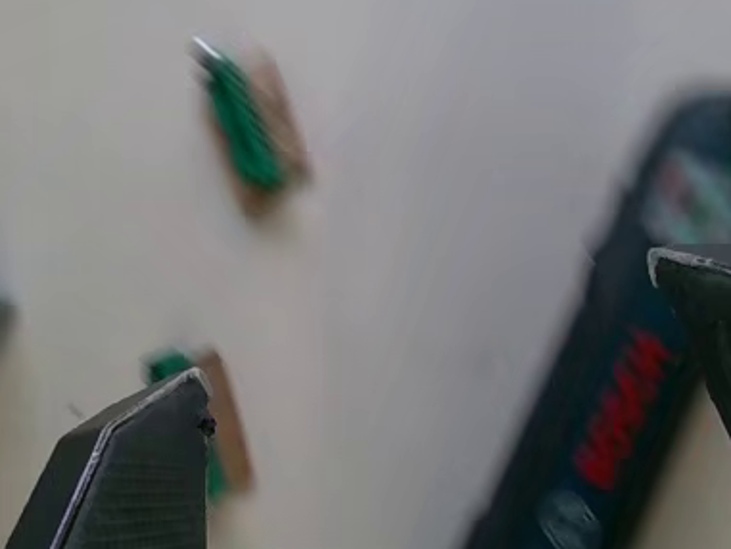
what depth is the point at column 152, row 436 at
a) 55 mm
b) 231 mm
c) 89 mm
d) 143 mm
c

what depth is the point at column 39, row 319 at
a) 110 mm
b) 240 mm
b

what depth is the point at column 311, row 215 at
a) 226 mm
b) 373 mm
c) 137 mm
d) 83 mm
a

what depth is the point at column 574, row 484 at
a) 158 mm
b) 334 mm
a

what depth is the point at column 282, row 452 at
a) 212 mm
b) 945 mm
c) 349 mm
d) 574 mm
a

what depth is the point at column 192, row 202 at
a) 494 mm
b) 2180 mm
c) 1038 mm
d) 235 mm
d

